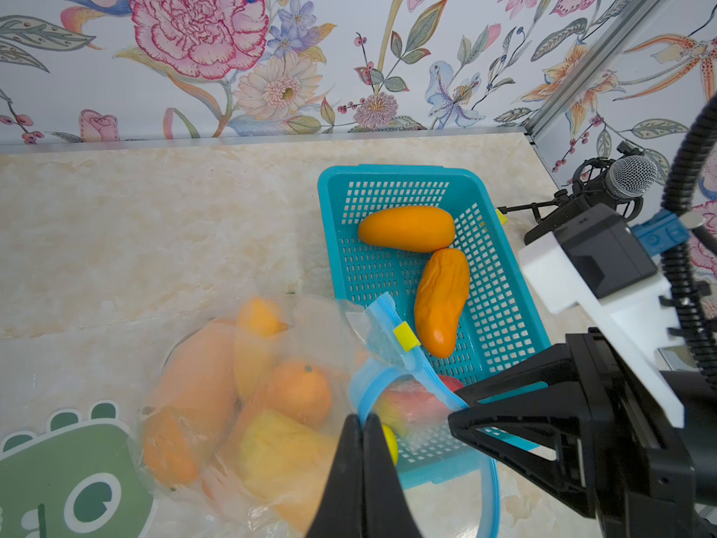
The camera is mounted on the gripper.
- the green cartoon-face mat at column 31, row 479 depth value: 29.3cm
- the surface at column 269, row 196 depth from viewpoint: 47.6cm
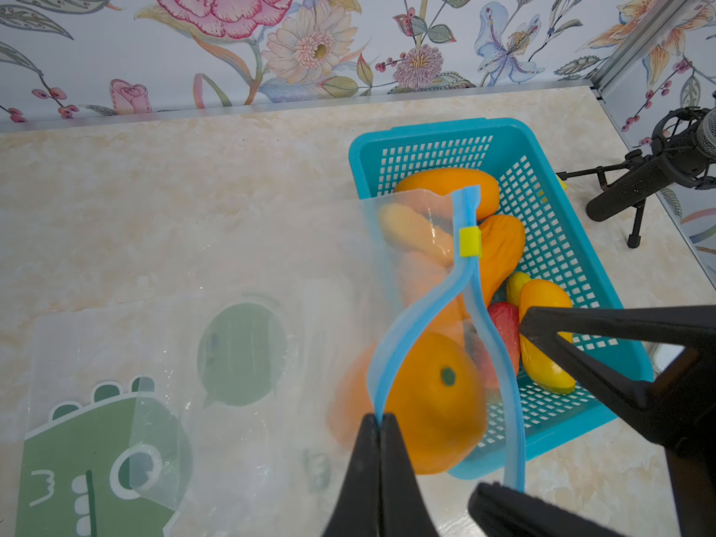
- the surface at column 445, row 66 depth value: 52.5cm
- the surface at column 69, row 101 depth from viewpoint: 43.3cm
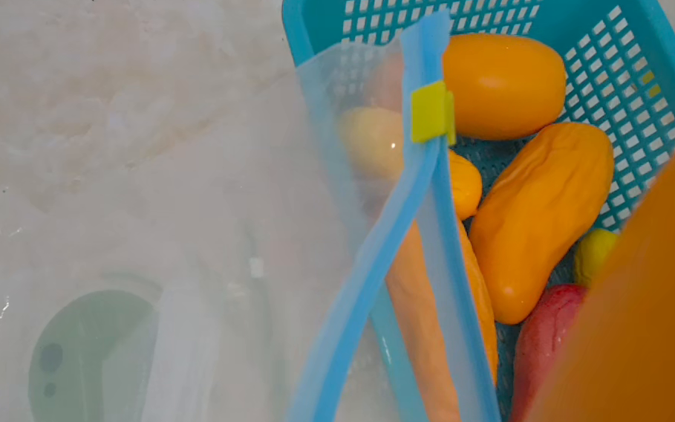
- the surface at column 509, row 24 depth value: 41.5cm
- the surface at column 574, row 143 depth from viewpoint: 37.1cm
